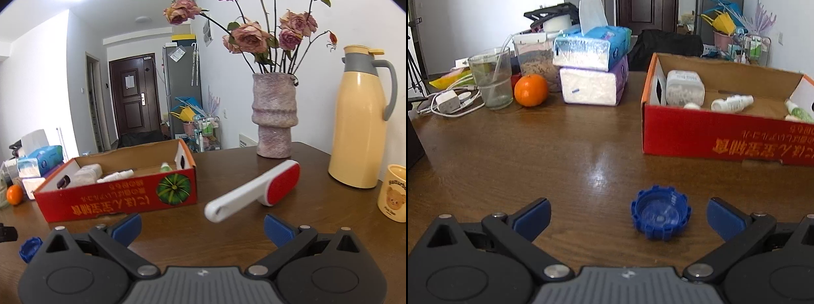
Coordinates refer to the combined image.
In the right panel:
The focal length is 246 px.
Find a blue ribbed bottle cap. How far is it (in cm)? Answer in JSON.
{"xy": [659, 214], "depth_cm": 22.4}
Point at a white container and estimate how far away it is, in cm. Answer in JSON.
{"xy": [685, 87], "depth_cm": 40.2}
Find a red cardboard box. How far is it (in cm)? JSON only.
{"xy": [745, 143], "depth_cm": 27.7}
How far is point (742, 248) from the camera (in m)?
0.069
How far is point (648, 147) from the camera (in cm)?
30.4
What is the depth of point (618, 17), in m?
4.318
